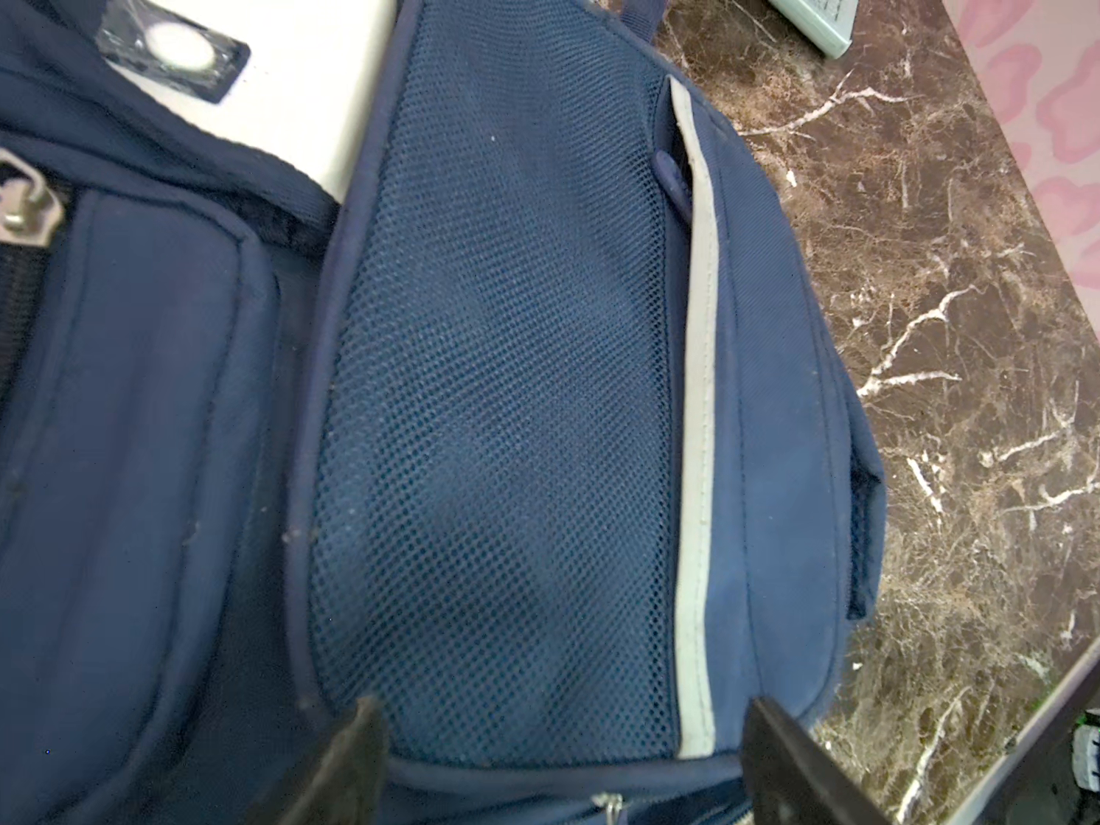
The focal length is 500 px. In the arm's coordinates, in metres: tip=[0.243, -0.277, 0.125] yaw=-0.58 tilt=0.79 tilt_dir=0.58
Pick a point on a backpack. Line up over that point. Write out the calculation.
Backpack: at (441, 447)
Spot straight below the gripper: (544, 707)
Gap right in the image ~ -0.024 m
Gap up in the image ~ 0.051 m
Image right, in the arm's axes = (cos(yaw), sin(yaw)) = (cos(-0.58), sin(-0.58)) = (0.836, -0.548)
Image up, in the arm's axes = (-sin(yaw), cos(yaw)) = (0.548, 0.836)
Move = gap right * image right + gap up * image up = -0.024 * (0.836, -0.548) + 0.051 * (0.548, 0.836) = (0.008, 0.056) m
Target = tip + move = (0.243, -0.277) + (0.008, 0.056) = (0.251, -0.221) m
Length of the move = sqrt(0.008**2 + 0.056**2) = 0.057 m
Lined up to begin with (within 0.02 m)? 0.057 >= 0.02, so no
